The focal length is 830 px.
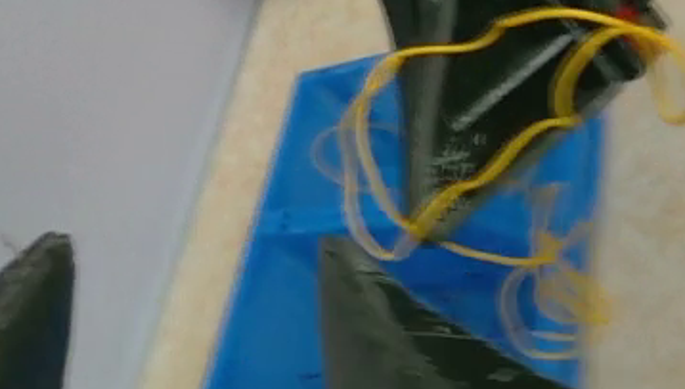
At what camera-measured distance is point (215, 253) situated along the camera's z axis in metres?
0.871

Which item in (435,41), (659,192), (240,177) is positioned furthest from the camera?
(240,177)

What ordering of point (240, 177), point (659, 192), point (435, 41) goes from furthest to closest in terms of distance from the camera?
point (240, 177)
point (659, 192)
point (435, 41)

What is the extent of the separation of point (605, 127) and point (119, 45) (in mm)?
515

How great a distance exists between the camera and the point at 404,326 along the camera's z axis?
0.339ft

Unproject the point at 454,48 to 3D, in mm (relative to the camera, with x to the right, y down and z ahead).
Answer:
(34, -46, 268)

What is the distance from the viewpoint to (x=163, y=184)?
930 millimetres

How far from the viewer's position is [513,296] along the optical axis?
0.642m

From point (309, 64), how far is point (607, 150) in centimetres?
37.7

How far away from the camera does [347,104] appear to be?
2.469ft

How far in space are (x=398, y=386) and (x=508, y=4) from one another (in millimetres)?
208

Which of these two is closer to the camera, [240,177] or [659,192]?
[659,192]

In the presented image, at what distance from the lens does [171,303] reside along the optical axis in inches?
34.35

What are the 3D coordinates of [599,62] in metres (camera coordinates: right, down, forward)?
(0.079, -0.042, 0.275)

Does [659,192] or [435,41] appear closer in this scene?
[435,41]

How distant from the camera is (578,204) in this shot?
0.614 meters

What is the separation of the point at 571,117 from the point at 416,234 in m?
0.063

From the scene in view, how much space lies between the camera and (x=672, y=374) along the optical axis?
0.563 metres

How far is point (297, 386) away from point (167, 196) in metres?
0.342

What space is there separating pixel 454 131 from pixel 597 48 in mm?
52

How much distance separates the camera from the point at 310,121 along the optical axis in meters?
0.737

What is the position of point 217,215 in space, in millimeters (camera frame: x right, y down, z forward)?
(-140, 23, 901)
